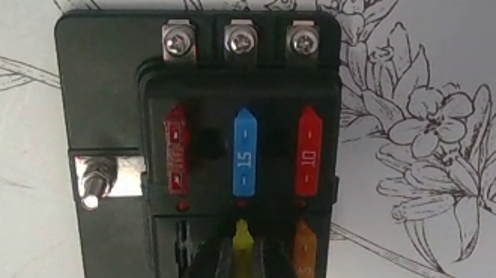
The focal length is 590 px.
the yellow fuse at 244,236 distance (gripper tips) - 0.007m
